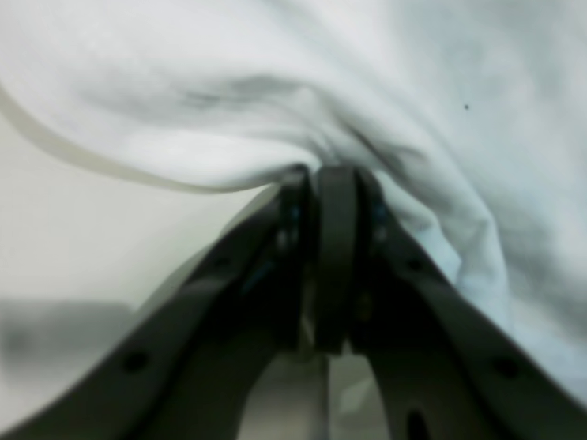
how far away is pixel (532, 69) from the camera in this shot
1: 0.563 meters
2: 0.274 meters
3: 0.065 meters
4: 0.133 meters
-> 4
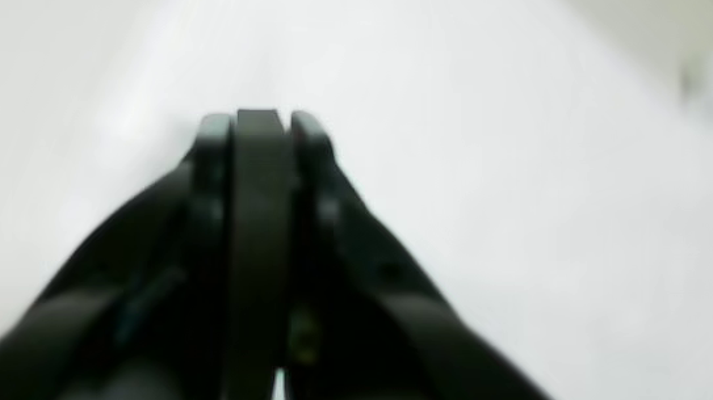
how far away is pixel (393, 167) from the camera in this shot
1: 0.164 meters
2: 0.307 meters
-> 2
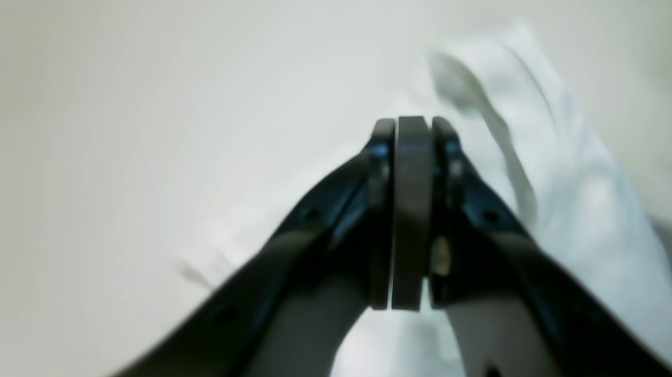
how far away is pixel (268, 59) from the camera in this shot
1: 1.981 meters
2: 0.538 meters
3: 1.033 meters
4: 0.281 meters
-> 4
